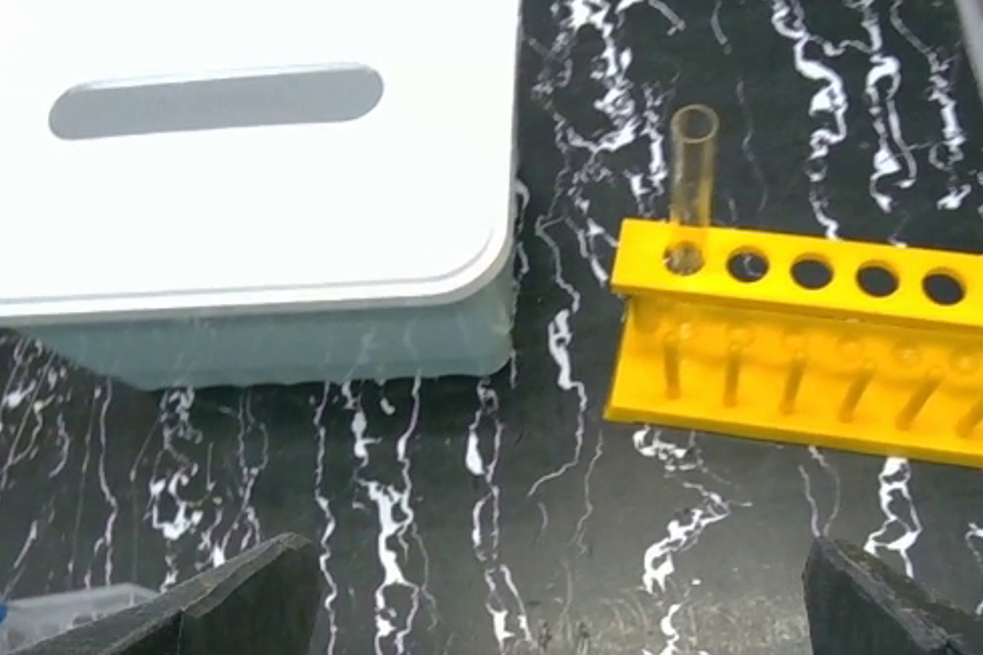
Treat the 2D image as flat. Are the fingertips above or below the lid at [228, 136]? below
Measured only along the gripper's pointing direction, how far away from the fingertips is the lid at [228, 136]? 30cm
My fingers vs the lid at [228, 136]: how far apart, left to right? left 17cm
